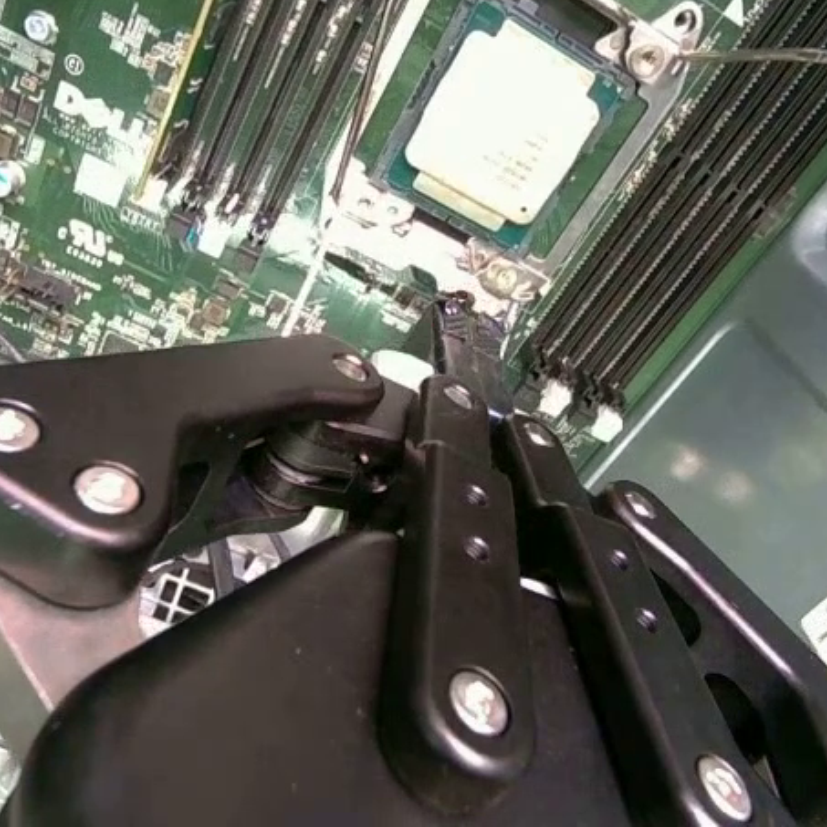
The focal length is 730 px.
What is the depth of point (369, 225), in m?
0.211
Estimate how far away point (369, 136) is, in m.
0.201
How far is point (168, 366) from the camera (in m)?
0.094
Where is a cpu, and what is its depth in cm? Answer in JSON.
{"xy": [502, 125], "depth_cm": 19.4}
